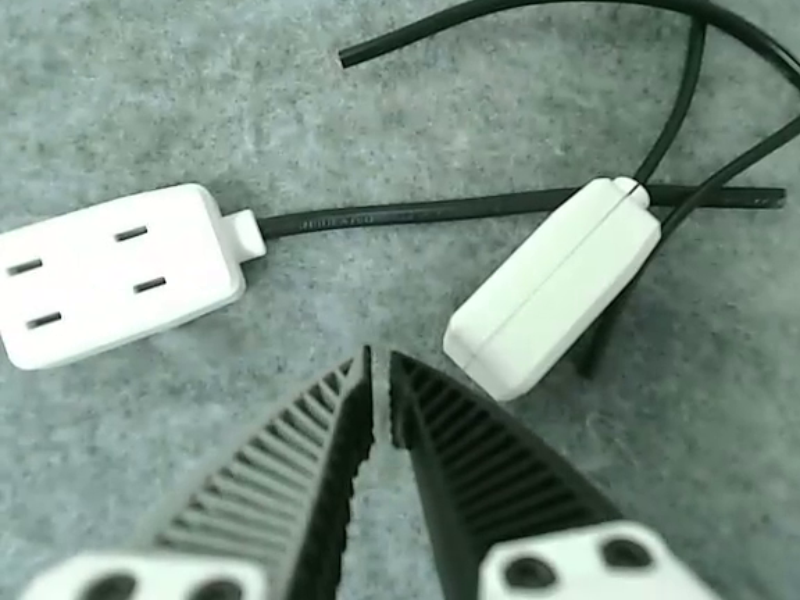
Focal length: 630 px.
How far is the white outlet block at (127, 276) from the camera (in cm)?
13.9
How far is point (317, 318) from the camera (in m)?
0.16
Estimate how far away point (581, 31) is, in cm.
16.4
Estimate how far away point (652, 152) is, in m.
0.16
